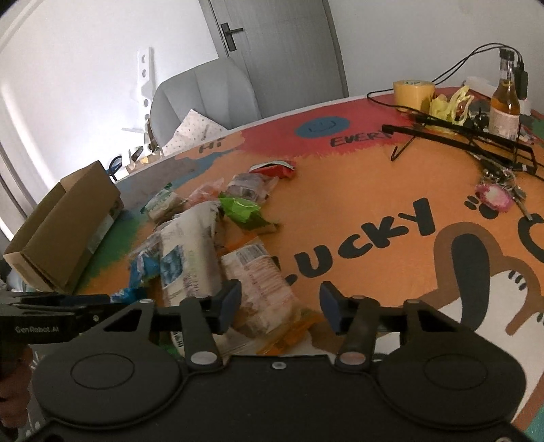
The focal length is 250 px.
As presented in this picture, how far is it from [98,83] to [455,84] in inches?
89.51

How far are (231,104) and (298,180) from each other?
81.9 centimetres

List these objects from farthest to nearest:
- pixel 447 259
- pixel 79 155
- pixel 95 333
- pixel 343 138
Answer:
pixel 79 155 > pixel 343 138 > pixel 447 259 > pixel 95 333

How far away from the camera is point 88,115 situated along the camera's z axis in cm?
153.6

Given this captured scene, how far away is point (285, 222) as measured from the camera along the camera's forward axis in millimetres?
252

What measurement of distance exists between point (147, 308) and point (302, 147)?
0.332 meters

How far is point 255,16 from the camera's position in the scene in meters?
1.333

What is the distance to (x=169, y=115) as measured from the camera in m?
0.954

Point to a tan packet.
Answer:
[261,282]

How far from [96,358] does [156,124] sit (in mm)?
1107

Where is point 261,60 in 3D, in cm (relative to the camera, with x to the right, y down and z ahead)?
(-12.4, -118.7, 156.6)

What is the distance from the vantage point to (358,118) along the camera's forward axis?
0.399 metres

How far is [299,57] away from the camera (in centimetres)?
157.5

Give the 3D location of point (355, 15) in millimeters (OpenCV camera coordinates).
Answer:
(446, -1226, 1063)

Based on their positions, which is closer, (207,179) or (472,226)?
(472,226)

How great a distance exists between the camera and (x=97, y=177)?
32.2cm

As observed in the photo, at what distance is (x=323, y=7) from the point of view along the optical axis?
51.73 inches

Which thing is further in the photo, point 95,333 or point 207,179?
point 207,179
